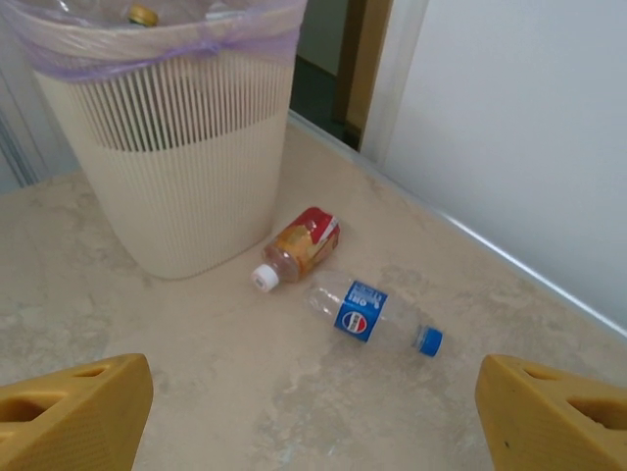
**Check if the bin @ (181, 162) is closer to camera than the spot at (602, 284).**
yes

